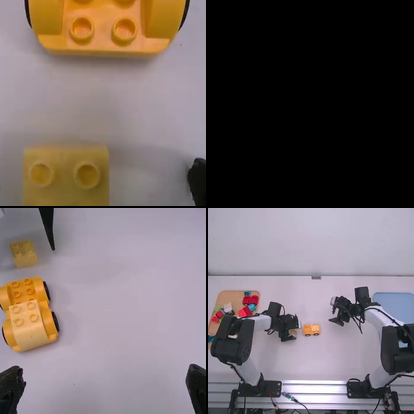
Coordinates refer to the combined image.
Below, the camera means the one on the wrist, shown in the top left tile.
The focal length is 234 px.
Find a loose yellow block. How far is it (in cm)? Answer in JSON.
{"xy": [67, 192], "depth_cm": 8.3}
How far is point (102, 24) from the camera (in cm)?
8.9
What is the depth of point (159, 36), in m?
0.086
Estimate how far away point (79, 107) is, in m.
0.107
